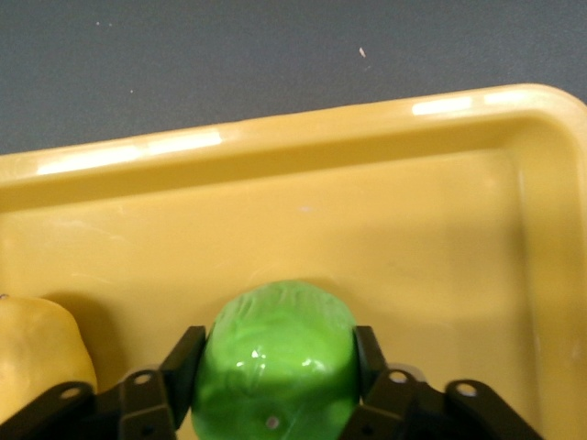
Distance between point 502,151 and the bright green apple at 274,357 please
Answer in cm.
15.3
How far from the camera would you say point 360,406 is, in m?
0.091
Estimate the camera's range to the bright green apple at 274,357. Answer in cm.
12.8
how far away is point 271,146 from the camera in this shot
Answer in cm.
17.2
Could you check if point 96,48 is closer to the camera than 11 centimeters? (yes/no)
no
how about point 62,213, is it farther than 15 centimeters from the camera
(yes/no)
yes
